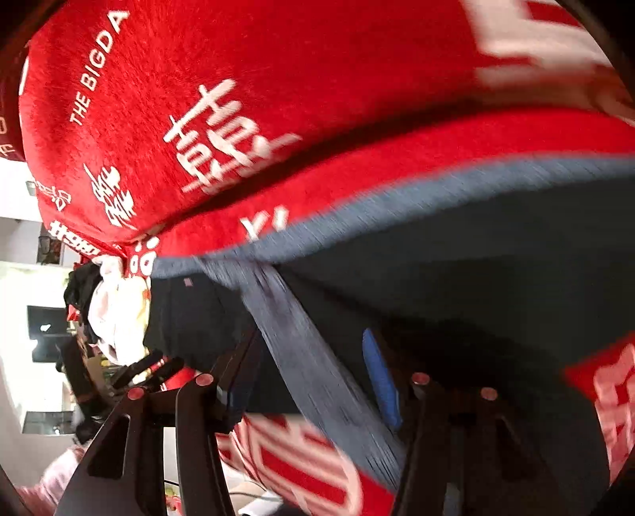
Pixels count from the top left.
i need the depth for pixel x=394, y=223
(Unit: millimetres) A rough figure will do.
about 176 millimetres
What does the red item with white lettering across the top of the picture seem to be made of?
It seems to be made of soft, fuzzy fabric.
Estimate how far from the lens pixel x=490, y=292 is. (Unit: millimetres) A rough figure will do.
about 124 millimetres
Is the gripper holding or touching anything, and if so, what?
Apparently dark cloth near its jaws
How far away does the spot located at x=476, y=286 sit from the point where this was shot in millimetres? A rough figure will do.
about 131 millimetres
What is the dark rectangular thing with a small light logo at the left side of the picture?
A screen or monitor
